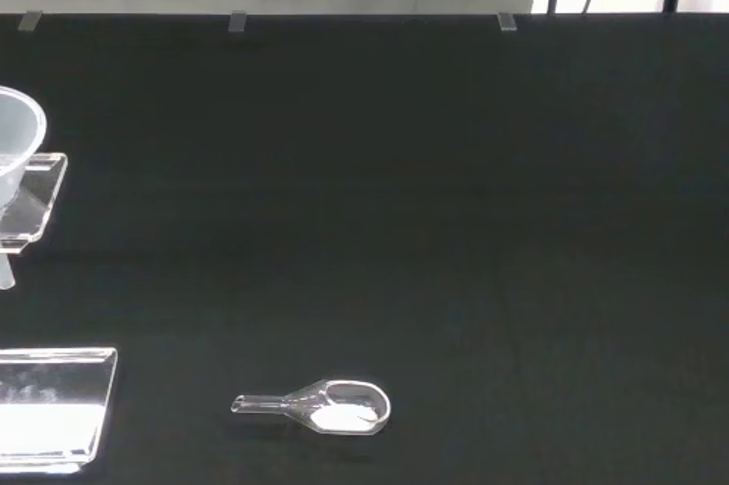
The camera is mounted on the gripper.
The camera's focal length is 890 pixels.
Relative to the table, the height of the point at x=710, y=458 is 0.0cm.
